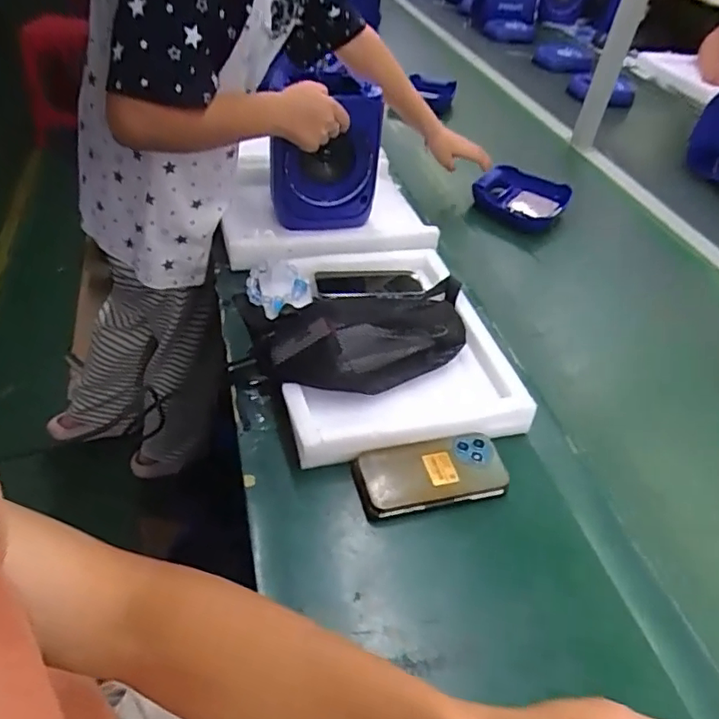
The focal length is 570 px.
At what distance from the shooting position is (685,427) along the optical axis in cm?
97.7

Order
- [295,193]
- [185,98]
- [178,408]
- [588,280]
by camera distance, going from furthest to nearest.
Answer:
[178,408], [588,280], [295,193], [185,98]

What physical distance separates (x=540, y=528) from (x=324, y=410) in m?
0.267

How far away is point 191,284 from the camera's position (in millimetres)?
960

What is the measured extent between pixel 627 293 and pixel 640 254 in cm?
11.0

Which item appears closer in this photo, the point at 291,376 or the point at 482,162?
the point at 291,376

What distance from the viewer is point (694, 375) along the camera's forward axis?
95.2cm

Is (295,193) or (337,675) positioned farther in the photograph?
(295,193)

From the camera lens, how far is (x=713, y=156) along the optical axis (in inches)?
53.44

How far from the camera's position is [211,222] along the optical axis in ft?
3.029

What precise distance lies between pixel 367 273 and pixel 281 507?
0.415 meters

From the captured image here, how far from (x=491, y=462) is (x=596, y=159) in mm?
1027

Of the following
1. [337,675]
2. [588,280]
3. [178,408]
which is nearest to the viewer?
[337,675]

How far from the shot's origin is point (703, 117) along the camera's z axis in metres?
1.345

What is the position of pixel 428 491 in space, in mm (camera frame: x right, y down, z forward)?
(74, 142, 608)

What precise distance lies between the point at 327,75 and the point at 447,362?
55.9cm

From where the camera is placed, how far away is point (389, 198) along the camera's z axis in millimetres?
1140

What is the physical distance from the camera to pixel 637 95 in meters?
1.787

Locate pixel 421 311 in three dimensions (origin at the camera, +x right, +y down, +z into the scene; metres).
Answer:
(0.082, -0.063, 0.746)

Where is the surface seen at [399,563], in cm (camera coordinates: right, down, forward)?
(4.0, 20.5, 57.1)

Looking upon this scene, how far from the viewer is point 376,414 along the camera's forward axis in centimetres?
66.0

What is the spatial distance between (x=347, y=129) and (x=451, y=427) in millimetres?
474

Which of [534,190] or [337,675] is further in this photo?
[534,190]
